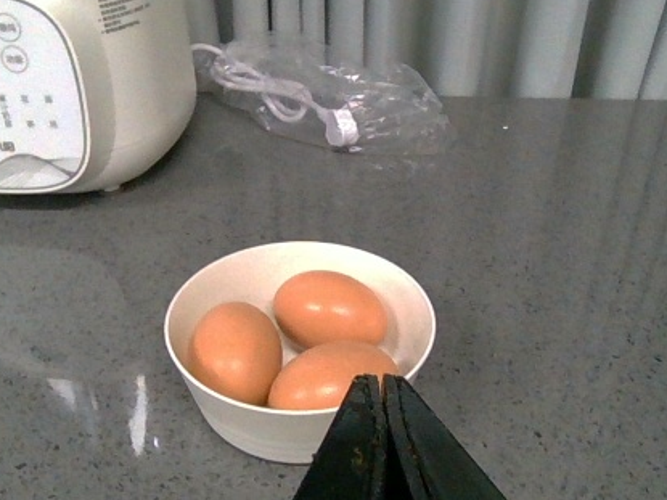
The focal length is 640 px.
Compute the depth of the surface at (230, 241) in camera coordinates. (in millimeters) 428 millimeters.
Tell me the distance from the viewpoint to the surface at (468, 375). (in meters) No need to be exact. 0.32 meters.
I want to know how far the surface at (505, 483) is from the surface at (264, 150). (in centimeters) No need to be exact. 37 centimeters.
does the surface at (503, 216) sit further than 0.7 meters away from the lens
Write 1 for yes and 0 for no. 0
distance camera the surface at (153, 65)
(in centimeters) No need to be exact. 45 centimeters.
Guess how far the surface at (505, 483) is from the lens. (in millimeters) 268 millimeters.
